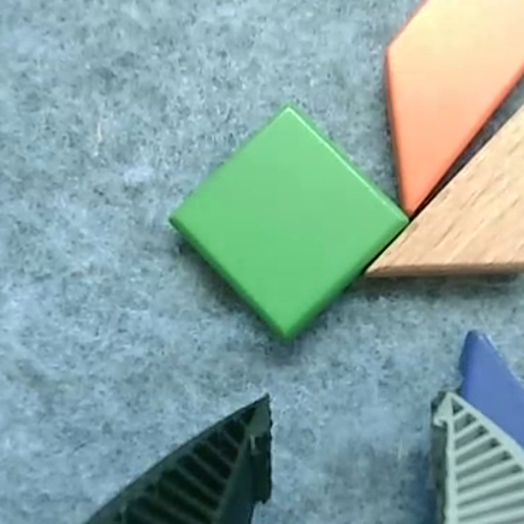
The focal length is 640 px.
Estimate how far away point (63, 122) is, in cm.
14.1
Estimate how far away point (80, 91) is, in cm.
14.2
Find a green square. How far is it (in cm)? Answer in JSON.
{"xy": [286, 220], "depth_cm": 12.8}
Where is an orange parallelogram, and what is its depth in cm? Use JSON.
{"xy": [459, 57], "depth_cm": 13.0}
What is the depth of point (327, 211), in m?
0.128
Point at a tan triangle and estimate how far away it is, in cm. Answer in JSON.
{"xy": [477, 227], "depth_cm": 12.7}
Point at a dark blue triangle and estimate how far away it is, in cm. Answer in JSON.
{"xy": [490, 387], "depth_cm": 12.4}
